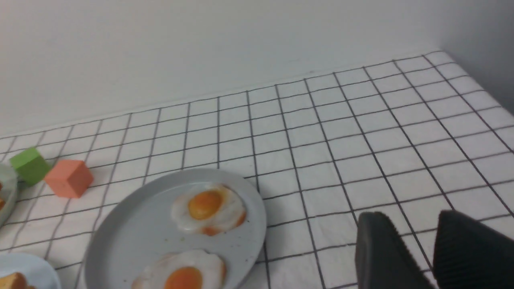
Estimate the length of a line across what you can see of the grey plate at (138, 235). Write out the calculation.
True size ≈ 18.2 cm
Opposite edges: (98, 228), (265, 228)
Size in pixels = 265 − 98 = 167 px
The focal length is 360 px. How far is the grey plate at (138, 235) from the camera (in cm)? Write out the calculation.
Depth = focal length × true size ÷ size in pixels = 360 × 18.2 ÷ 167 = 39.2 cm
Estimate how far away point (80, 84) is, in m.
0.575
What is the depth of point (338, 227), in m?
0.369
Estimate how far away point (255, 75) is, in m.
0.598
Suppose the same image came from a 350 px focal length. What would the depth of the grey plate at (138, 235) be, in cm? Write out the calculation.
Depth = focal length × true size ÷ size in pixels = 350 × 18.2 ÷ 167 = 38.1 cm
